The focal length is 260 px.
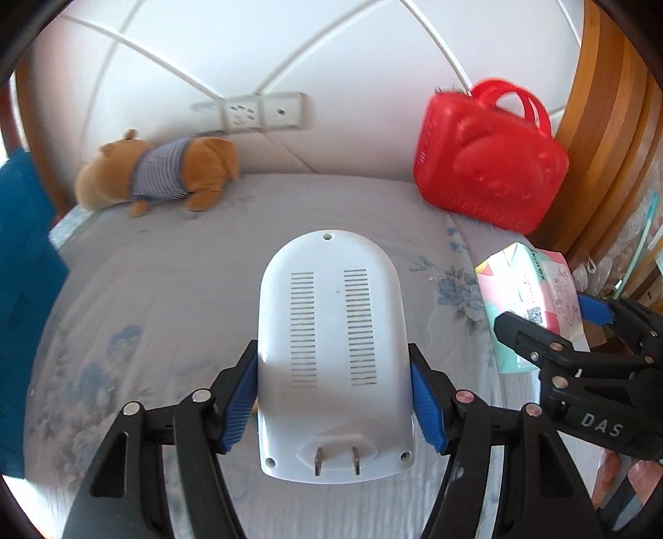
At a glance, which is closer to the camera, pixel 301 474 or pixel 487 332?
pixel 301 474

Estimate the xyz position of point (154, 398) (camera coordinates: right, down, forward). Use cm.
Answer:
(-21.4, 14.3, 23.1)

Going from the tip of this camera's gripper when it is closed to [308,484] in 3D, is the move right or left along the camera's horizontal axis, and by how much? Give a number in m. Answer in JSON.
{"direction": "left", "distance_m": 0.022}

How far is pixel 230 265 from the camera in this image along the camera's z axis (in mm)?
359

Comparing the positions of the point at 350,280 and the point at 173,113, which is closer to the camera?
the point at 350,280

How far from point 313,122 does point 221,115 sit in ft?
0.67

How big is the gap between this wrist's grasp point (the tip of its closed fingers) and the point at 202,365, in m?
0.21

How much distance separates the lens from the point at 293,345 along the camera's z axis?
0.10 meters

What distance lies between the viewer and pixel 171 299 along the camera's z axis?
317mm

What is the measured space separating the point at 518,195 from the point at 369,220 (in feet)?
0.95

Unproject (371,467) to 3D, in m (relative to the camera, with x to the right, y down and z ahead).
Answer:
(0.015, 0.071, 0.077)

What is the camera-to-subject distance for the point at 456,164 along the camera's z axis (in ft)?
1.19

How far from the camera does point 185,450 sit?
0.05 metres

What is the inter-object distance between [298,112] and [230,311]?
16.10 inches

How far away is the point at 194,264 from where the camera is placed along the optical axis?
35.7 centimetres

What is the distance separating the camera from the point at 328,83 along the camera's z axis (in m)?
0.39

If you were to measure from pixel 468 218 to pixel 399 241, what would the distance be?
7.71 inches

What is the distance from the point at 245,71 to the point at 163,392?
0.57m

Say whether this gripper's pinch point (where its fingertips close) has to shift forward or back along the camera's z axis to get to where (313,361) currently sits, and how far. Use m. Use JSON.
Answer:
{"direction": "back", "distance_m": 0.035}

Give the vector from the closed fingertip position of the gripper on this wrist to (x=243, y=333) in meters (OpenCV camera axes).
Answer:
(-0.107, 0.030, 0.165)

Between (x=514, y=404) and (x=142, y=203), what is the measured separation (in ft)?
2.45

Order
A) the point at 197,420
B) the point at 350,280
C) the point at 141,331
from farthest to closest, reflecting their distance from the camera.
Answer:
the point at 141,331 → the point at 350,280 → the point at 197,420

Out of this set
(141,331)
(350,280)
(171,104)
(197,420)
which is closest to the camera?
(197,420)

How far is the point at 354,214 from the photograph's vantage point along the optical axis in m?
0.44

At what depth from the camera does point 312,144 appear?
0.50 metres

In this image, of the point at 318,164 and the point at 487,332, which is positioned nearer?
the point at 487,332

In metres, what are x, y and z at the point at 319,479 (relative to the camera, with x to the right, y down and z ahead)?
(-0.004, 0.076, 0.075)
